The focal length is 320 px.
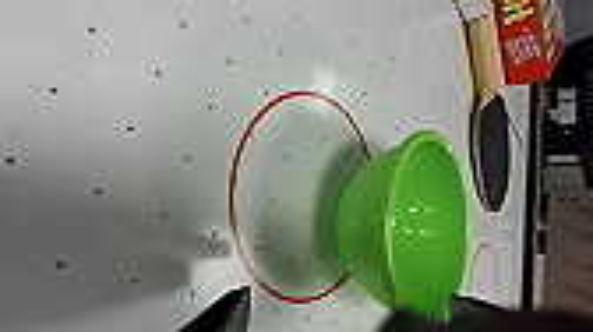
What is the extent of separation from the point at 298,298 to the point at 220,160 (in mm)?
89

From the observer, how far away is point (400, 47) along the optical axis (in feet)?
0.886

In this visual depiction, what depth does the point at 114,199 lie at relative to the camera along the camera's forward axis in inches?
4.58

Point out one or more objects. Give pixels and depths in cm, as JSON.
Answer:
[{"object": "green bowl", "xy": [407, 220], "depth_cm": 21.7}]

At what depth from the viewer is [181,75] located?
0.135 meters

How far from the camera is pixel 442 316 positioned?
0.617 ft

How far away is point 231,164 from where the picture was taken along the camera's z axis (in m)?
0.150

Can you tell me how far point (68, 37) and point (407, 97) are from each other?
23.9cm

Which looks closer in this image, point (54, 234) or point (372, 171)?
point (54, 234)

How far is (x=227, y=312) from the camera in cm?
9.9

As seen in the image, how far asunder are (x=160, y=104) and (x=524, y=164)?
648 mm

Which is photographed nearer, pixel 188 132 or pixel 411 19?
pixel 188 132

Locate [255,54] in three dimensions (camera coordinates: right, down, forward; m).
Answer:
(-0.020, -0.057, 0.163)

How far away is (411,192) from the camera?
21.4 cm

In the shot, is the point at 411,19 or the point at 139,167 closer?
the point at 139,167

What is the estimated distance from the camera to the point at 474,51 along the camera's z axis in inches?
15.01

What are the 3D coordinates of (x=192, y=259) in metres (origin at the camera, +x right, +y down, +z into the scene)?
(-0.044, 0.039, 0.136)

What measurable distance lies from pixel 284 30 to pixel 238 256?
4.81 inches
